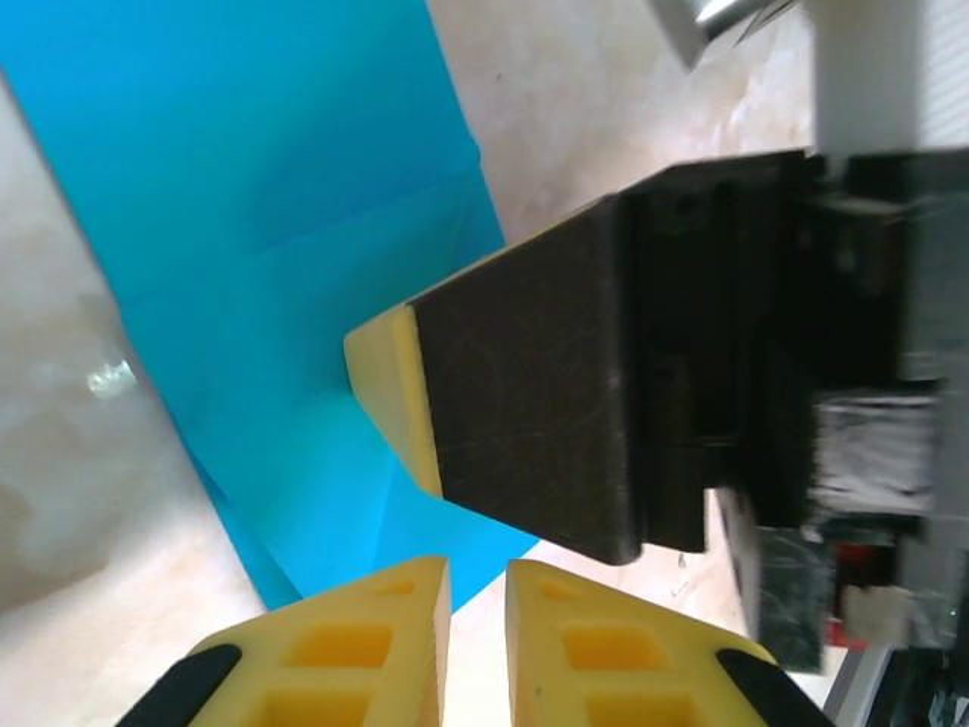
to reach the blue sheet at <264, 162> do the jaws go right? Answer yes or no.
no
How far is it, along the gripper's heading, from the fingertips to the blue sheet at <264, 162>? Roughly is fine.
Along where the gripper points, the separation between its tips and the blue sheet at <264, 162> is 6cm.
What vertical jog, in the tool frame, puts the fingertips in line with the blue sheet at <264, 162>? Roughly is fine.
For the arm to point straight at the blue sheet at <264, 162>, its up/down shift in gripper coordinates is 6cm up.
